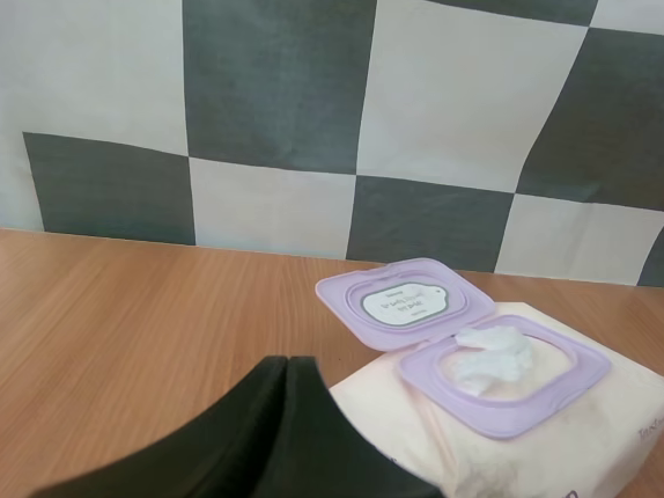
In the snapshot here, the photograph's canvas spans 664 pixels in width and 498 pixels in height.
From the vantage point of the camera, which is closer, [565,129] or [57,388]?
[57,388]

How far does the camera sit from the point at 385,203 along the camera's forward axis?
1.404ft

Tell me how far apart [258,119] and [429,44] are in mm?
154

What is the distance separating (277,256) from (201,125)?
14.2 cm

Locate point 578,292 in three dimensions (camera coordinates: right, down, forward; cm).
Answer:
(24.7, 4.3, 44.3)

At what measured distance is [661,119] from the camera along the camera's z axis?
0.371 metres

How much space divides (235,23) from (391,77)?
131mm

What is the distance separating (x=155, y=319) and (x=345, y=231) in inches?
7.50

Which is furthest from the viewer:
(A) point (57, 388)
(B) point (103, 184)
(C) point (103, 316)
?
(B) point (103, 184)

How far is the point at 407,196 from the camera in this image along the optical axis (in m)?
0.424

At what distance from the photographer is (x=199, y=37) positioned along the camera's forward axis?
1.193ft

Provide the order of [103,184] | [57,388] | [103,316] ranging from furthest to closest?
[103,184]
[103,316]
[57,388]

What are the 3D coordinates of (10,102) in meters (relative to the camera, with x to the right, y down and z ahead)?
(-0.283, -0.129, 0.398)

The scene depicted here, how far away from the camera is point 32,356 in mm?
306

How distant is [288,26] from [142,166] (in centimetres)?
18.4

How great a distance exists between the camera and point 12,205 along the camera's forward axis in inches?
17.50

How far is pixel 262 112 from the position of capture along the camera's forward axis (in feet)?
1.284

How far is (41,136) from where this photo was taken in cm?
41.1

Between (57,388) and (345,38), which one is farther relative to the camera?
(345,38)

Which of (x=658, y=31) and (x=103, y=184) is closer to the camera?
(x=658, y=31)

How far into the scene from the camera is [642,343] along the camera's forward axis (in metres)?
0.380

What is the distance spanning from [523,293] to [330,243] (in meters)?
0.195

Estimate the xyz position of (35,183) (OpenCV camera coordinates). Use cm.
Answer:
(-28.5, -6.3, 43.3)
